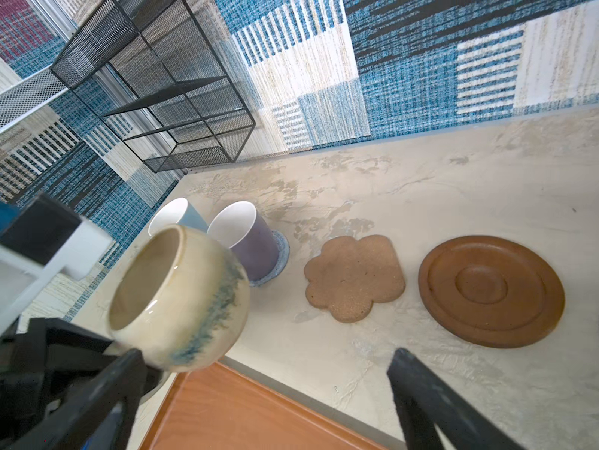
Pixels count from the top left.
How far does the hand have to reach forward to get level with the lavender cup @ (x=254, y=241)? Answer in a sentence. The fingertips would come level with the lavender cup @ (x=254, y=241) after a forward move of 23.8 centimeters.
Out of the squat beige cup @ (x=180, y=296) and the blue-grey woven coaster @ (x=282, y=249), which is closer to the end effector? Answer in a sentence. The jaws are nearer to one of the squat beige cup @ (x=180, y=296) and the blue-grey woven coaster @ (x=282, y=249), namely the squat beige cup.
What forward advance puts the fingertips level with the tan flower coaster @ (x=353, y=276)? Answer in a sentence. The axial distance from the jaws to the tan flower coaster @ (x=353, y=276) is 19.7 centimeters.
What's the horizontal offset of the lavender cup @ (x=254, y=241) from the tool tip in this view? Answer in a sentence. I need to move sideways to line up with the lavender cup @ (x=254, y=241), and the move is 1.5 centimeters to the left.
Work out how far left or right the tan flower coaster @ (x=353, y=276) is from the claw. Answer in a sentence. I need to move sideways to line up with the tan flower coaster @ (x=353, y=276), and the move is 11.3 centimeters to the right.
